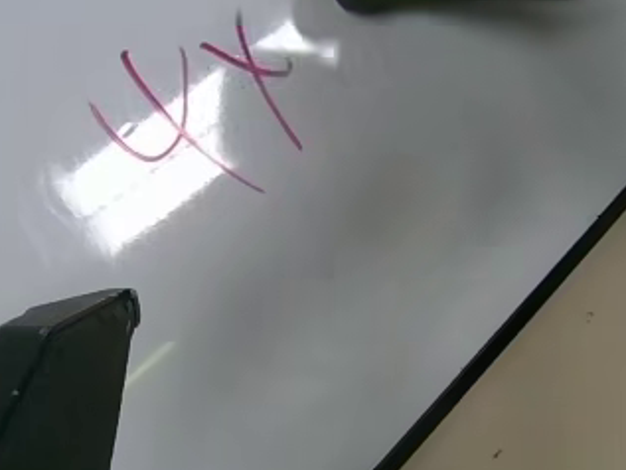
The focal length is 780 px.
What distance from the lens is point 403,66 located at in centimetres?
20.6

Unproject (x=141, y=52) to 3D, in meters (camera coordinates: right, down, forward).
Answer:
(-0.040, -0.043, 0.185)

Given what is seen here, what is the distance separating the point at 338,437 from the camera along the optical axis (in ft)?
0.594

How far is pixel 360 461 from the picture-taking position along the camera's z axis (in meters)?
0.181

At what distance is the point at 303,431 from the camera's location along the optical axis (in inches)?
7.05

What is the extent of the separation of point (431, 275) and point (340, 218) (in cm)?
2.8

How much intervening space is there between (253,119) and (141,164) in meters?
0.030

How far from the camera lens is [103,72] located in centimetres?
18.1

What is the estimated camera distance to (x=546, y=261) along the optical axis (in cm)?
20.8

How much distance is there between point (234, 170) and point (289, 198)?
0.015 meters

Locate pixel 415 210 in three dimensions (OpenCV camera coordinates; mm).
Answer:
(26, -6, 200)

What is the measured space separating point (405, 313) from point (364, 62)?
66 millimetres

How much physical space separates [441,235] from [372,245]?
20 millimetres

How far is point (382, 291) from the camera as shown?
19.3 cm

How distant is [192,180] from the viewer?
0.183m

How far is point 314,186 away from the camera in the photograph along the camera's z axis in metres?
0.192

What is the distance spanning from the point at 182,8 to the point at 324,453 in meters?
0.112

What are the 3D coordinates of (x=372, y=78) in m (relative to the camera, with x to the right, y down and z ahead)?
(0.015, -0.041, 0.203)
